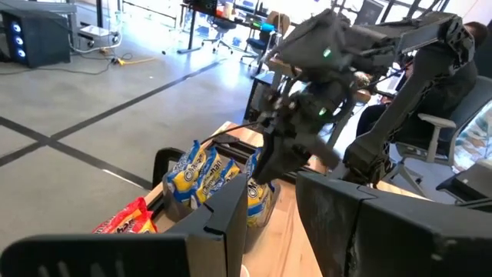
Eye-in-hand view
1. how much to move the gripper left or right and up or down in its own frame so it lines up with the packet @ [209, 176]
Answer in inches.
To center the packet @ [209, 176] on the tool axis, the gripper moves 3.3 inches to the left and 6.6 inches down.
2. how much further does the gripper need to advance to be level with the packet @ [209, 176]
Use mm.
The remaining forward travel before the fingers are even with the packet @ [209, 176] is 319 millimetres.
